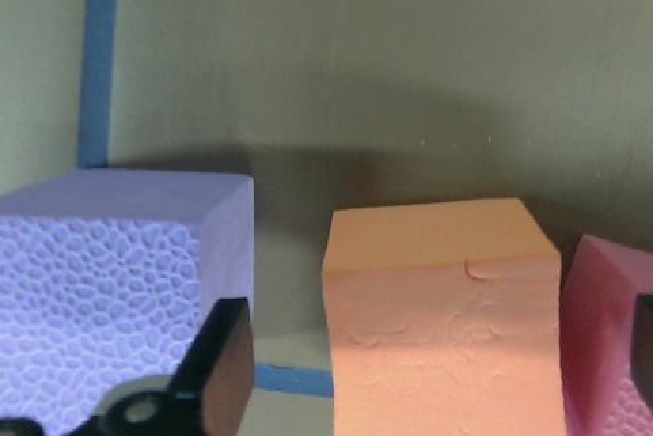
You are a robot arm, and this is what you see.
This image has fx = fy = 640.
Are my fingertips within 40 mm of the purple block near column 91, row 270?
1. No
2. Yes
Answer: 1
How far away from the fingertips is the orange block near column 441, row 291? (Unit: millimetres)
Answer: 2 mm
